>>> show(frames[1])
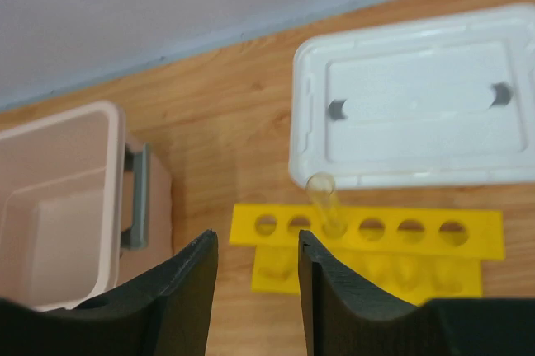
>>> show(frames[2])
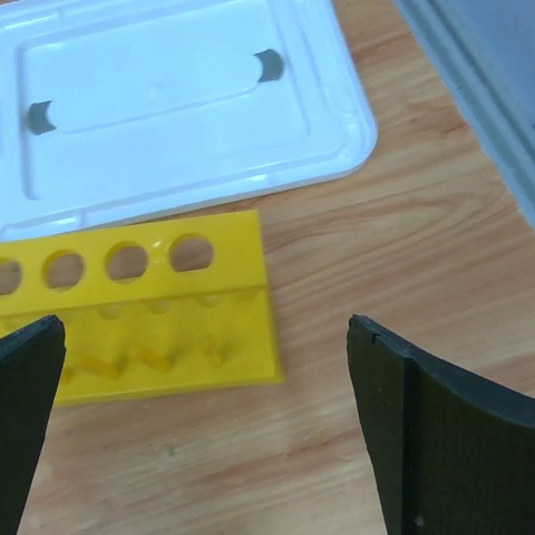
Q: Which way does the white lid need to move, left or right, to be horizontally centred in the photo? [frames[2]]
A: Right.
